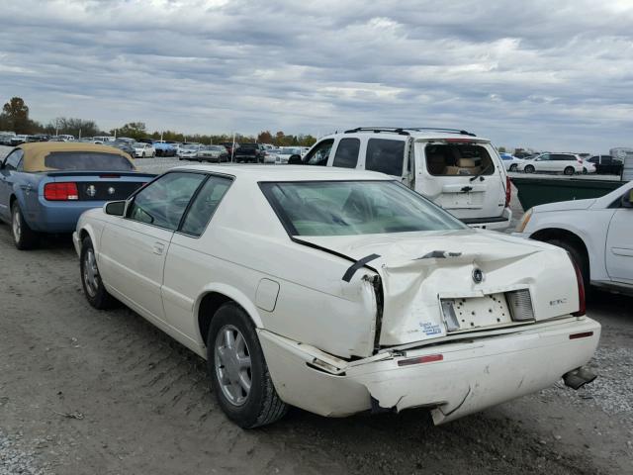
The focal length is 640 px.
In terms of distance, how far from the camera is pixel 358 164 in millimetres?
9336

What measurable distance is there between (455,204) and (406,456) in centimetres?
576

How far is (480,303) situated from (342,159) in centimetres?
669

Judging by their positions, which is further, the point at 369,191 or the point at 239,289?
the point at 369,191

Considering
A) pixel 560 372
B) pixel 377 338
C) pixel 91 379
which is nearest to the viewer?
pixel 377 338

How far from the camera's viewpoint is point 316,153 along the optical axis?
10562 mm

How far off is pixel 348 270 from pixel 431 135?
6164mm

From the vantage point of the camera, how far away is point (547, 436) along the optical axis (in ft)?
12.1

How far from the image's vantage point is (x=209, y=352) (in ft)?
12.6

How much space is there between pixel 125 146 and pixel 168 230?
47.7 metres

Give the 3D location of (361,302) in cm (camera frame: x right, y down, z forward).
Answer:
(20, 29, 287)

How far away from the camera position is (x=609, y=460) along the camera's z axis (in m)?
3.44

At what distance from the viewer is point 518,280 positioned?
11.0 feet

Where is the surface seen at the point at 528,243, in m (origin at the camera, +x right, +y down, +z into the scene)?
(1.23, 0.04, 3.69)

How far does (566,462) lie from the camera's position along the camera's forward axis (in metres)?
3.38

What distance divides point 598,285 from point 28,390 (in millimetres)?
5286

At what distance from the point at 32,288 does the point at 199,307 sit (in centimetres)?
372

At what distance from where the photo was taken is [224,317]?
3.64 metres

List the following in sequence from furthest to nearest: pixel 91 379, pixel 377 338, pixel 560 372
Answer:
pixel 91 379, pixel 560 372, pixel 377 338

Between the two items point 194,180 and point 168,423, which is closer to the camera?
point 168,423

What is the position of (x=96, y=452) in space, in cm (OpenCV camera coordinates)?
(-115, 112, 332)

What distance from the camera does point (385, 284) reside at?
2.91 meters

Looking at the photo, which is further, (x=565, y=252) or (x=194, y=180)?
(x=194, y=180)
